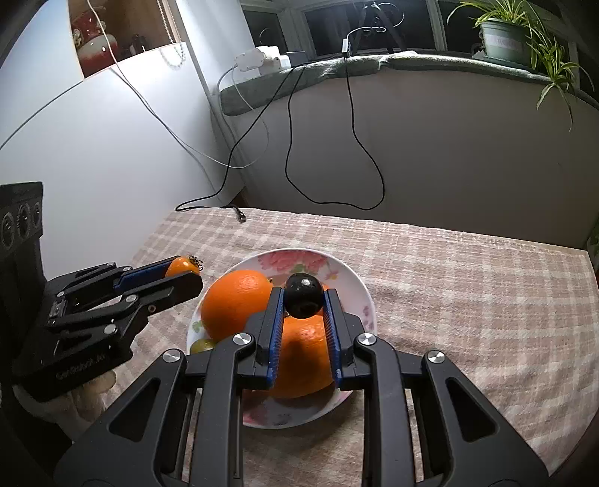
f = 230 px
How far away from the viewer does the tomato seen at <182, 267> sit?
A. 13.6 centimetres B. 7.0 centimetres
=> A. 13.6 centimetres
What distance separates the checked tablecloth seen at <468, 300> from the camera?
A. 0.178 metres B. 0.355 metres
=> A. 0.178 metres
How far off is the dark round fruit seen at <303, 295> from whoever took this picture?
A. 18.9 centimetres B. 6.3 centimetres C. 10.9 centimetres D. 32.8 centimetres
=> C. 10.9 centimetres
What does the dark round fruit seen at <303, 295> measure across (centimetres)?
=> 2.0 centimetres.
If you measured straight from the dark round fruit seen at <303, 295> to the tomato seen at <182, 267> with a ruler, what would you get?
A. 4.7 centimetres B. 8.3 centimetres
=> B. 8.3 centimetres
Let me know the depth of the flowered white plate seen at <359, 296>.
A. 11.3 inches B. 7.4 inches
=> B. 7.4 inches
